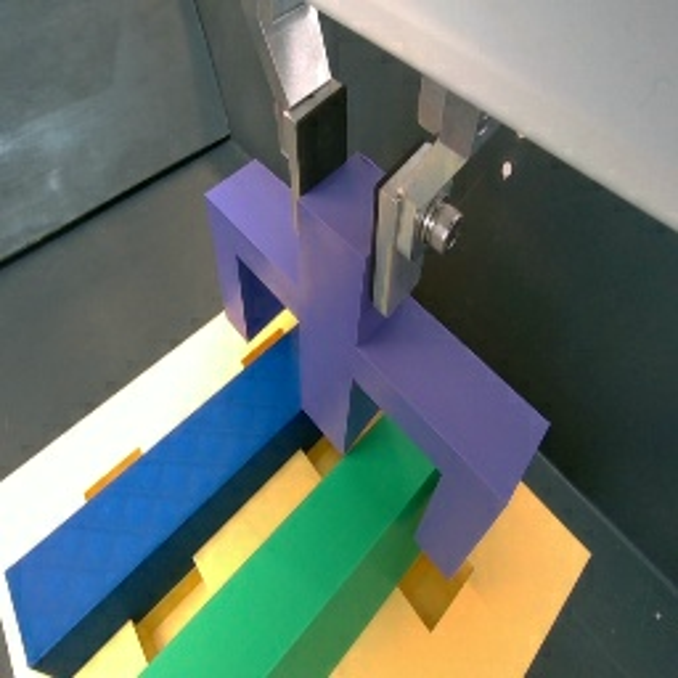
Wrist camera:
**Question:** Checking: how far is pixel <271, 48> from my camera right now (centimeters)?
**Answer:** It's roughly 11.8 cm from the lens.

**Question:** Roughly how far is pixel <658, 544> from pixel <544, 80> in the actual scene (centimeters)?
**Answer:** Looks like 27.2 cm.

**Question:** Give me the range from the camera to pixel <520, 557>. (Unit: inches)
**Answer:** Roughly 8.0 in.

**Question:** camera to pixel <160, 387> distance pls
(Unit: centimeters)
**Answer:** Its depth is about 25.5 cm.

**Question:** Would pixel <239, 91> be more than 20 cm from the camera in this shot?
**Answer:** yes

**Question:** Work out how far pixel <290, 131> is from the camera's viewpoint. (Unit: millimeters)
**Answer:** 128 mm from the camera.

